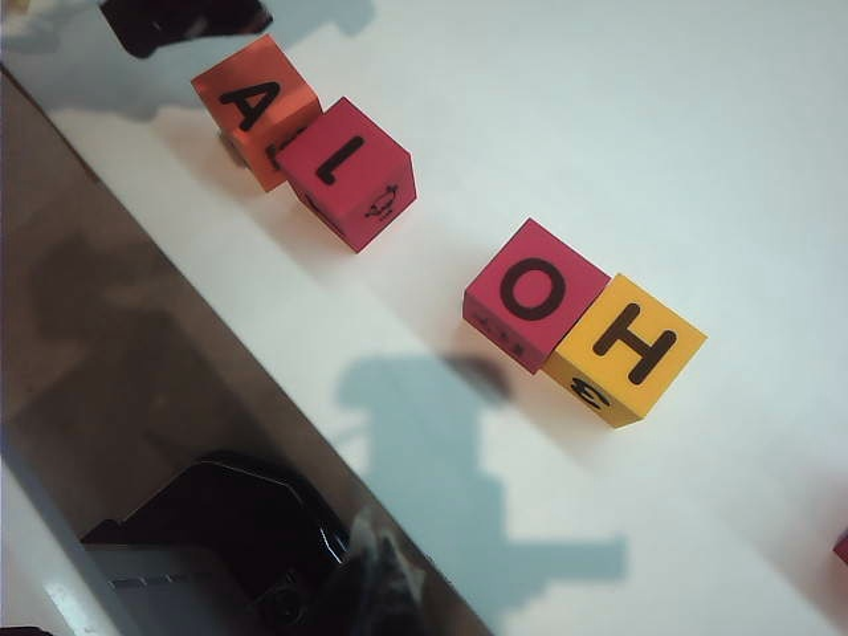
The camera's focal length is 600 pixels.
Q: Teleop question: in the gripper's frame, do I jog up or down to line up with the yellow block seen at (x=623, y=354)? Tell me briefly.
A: Move down.
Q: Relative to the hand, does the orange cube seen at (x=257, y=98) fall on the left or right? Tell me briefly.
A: It's left for the orange cube seen at (x=257, y=98).
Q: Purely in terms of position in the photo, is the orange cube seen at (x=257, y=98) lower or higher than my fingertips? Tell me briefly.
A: The orange cube seen at (x=257, y=98) is higher in the photo.
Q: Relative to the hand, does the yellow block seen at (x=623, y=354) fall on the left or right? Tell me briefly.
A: It's right for the yellow block seen at (x=623, y=354).
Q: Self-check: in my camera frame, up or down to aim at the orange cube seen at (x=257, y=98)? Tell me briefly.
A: Looks like up.
